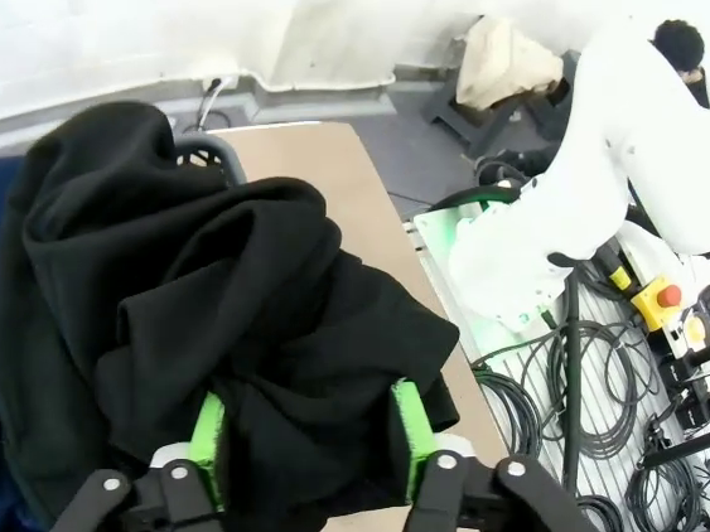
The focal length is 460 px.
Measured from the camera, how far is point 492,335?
23.90 inches

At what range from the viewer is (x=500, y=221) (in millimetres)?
560

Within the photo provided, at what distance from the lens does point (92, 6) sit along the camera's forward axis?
3.352 feet

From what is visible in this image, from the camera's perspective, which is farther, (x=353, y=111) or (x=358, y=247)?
(x=353, y=111)

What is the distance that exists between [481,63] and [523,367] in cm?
141.3

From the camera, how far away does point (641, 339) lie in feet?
2.421

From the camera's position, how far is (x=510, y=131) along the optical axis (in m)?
2.101

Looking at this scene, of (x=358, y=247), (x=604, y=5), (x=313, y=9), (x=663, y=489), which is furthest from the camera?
(x=604, y=5)

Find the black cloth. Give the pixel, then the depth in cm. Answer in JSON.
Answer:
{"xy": [226, 289], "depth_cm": 13.3}

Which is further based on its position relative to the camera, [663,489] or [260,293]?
[663,489]

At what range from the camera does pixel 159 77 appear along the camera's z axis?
139.5cm

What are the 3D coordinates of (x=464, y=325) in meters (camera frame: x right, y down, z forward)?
(0.149, 0.081, 0.606)

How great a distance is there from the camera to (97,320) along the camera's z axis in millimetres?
132

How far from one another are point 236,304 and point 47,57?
1481mm

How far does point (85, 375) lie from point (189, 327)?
0.151ft

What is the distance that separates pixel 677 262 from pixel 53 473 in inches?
40.74

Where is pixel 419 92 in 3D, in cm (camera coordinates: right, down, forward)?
(30.9, -82.5, 206.0)

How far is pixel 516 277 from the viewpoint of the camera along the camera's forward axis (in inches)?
21.76
